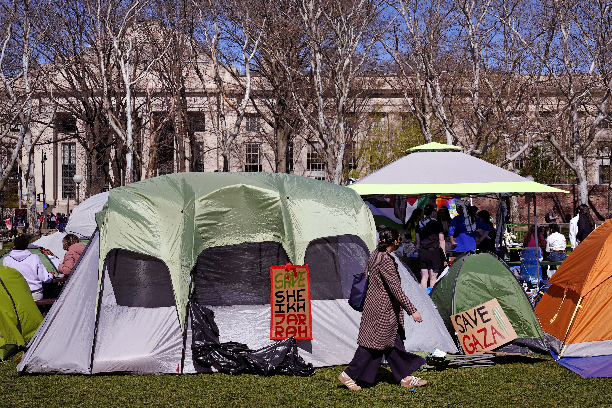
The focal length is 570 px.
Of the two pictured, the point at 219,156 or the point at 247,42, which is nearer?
the point at 247,42

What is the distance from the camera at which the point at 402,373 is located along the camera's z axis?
19.2ft

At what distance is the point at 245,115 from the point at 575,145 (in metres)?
16.6

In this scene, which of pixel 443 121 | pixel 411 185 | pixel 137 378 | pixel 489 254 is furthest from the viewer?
pixel 443 121

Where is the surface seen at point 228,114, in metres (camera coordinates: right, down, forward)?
(-4.71, -5.39, 34.31)

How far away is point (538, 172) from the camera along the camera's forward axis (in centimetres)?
3909

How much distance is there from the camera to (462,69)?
70.5 ft

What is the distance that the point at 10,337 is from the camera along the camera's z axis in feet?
23.9

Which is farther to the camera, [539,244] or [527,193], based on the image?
[539,244]

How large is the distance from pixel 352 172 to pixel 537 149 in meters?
13.4

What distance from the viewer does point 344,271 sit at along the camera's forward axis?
7379 mm

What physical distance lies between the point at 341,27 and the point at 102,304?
49.9 ft

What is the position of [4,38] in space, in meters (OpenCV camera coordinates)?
(-10.51, -5.78, 19.80)

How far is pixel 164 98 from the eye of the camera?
27.8 meters

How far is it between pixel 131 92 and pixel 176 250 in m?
17.2

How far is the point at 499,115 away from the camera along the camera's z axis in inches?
795

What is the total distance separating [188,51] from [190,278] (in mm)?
17585

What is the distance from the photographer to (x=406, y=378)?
235 inches

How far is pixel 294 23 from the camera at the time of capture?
18.9m

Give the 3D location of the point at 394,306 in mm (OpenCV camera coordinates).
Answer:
(892, 1030, 5723)

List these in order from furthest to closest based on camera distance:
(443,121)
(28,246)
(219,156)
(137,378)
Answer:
(219,156) → (443,121) → (28,246) → (137,378)

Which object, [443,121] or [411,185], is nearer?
[411,185]

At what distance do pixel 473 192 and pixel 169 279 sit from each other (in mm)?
5544
